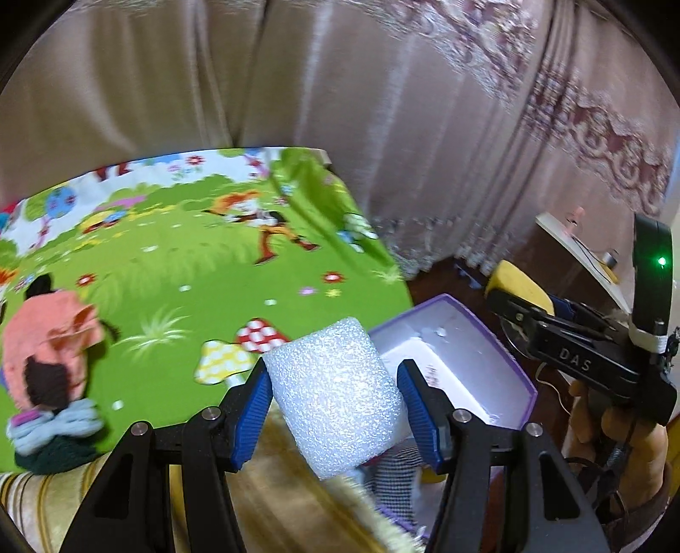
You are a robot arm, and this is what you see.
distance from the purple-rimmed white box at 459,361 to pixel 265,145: 723 mm
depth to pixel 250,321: 302 mm
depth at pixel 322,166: 476 mm
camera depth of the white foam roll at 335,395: 97 mm
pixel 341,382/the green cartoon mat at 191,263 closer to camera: pixel 341,382
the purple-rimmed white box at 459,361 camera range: 432 mm
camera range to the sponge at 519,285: 172 mm
